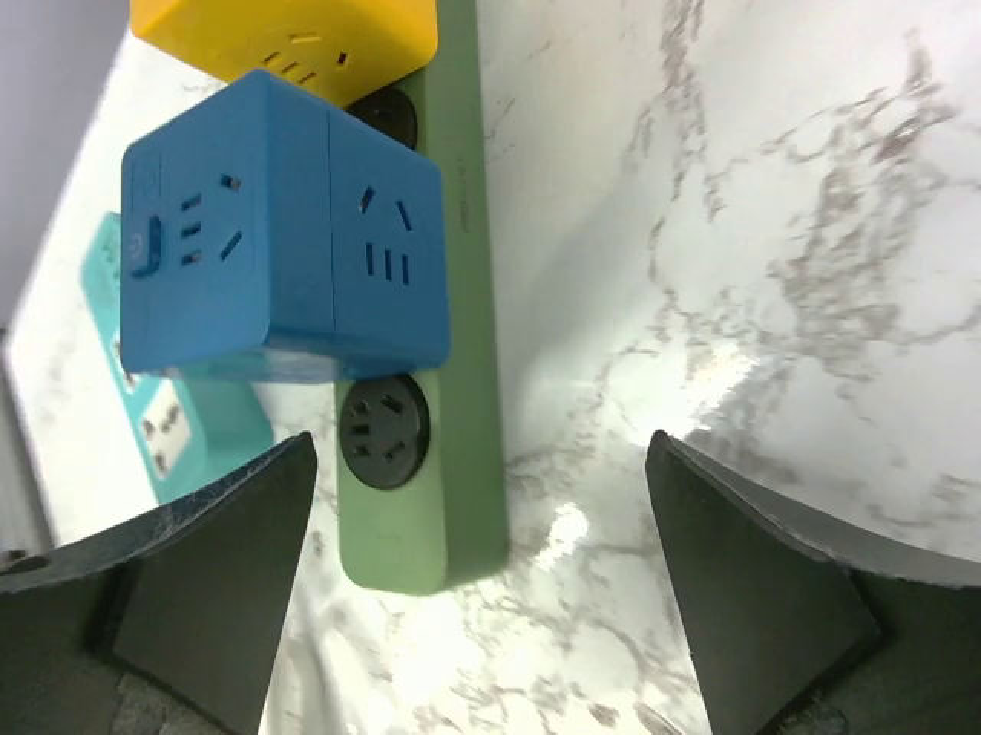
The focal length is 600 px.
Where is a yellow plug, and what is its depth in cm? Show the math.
Location: (342, 49)
Edge pixels: (167, 53), (434, 53)
Span in the image = 434 - 167 = 267 px
True span ≈ 7.3 cm
Distance from the camera = focal length × true span / span in the image = 600 × 7.3 / 267 = 16.4 cm
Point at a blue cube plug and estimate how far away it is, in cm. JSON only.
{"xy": [284, 245], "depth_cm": 12.1}
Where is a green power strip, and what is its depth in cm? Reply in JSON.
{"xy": [431, 535], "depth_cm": 16.7}
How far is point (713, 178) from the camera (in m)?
0.156
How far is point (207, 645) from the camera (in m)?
0.093
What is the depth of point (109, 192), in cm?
37.6
